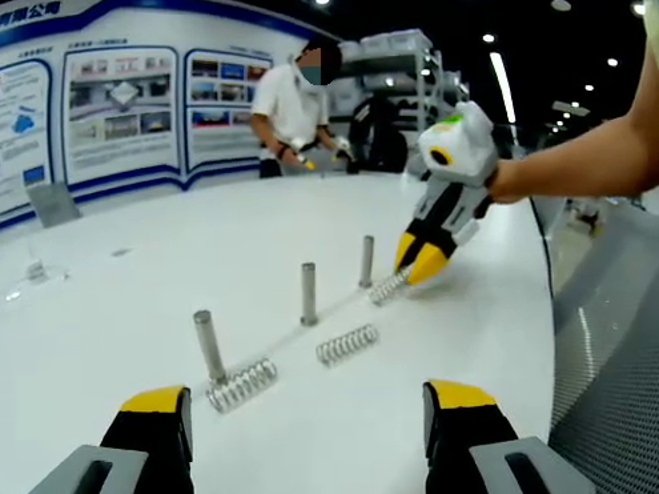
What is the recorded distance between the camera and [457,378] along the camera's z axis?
7.27 inches

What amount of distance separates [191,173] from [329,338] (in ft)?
7.666

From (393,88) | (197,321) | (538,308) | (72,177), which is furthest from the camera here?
(393,88)

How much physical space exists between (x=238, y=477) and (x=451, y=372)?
169mm

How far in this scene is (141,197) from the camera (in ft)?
5.997

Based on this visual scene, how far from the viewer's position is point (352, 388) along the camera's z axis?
0.181m

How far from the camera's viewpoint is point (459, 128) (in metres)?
0.247

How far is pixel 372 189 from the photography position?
1.035 meters

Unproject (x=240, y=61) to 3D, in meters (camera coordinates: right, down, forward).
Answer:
(-0.786, -1.753, 2.138)

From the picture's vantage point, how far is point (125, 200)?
172.2 centimetres

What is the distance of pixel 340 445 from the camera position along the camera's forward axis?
136 mm

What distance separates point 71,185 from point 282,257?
201.7 centimetres

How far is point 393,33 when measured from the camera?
1.983 meters

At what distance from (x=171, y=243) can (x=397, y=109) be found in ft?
8.440

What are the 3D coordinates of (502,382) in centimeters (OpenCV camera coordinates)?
(14.1, 10.4, 17.4)

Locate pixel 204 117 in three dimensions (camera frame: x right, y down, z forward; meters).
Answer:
(-1.044, -1.124, 2.066)

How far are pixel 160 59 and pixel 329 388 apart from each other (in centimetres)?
249.3

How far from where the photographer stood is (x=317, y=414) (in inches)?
6.20

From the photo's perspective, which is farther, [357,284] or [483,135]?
[357,284]

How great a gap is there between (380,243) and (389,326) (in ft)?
0.760

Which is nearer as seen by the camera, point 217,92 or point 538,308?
point 538,308

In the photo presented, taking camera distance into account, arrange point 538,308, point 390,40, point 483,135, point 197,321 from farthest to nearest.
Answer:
point 390,40, point 538,308, point 483,135, point 197,321
